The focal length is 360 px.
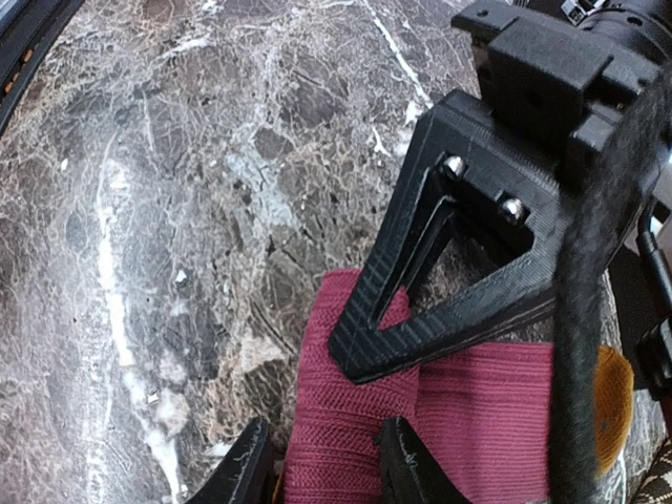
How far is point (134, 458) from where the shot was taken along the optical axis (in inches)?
3.51

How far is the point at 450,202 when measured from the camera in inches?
4.37

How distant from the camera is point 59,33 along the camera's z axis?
0.138 metres

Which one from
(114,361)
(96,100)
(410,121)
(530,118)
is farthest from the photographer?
(410,121)

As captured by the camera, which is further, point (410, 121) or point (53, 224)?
point (410, 121)

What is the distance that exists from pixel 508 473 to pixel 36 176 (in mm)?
222

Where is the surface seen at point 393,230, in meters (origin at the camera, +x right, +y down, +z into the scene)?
(0.019, -0.006, 0.101)

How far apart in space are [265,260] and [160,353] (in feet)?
0.159

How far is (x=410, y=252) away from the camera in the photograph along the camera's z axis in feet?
0.342

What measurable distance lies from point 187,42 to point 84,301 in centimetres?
13.8

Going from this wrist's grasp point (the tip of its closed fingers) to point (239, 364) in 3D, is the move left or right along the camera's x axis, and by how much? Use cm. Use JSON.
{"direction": "left", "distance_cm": 2.8}

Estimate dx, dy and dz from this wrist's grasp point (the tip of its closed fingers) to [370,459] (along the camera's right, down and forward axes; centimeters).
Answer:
(1.2, 0.6, -0.4)

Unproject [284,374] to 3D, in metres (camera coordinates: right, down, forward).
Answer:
(-0.014, 0.040, 0.114)

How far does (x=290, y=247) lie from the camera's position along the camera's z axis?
0.131m

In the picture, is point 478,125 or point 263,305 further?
point 263,305

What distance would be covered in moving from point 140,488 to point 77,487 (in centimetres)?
2.2

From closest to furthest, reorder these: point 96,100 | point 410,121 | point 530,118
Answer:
point 530,118 < point 96,100 < point 410,121

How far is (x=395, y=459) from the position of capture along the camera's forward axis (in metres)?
0.076

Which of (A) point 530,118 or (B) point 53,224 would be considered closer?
(A) point 530,118

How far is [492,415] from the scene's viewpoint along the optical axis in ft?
0.389

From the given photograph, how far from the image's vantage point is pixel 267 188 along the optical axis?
13.7 centimetres

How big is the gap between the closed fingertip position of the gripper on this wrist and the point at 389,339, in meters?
0.033

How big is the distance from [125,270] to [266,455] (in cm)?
7.6

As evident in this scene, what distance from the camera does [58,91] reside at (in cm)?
12.6

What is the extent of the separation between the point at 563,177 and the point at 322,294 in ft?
0.253

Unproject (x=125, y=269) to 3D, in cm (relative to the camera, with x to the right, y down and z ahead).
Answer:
(-6.9, 0.6, 11.0)

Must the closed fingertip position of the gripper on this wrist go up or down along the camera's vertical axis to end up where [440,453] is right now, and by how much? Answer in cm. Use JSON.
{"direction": "down", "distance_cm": 1.8}
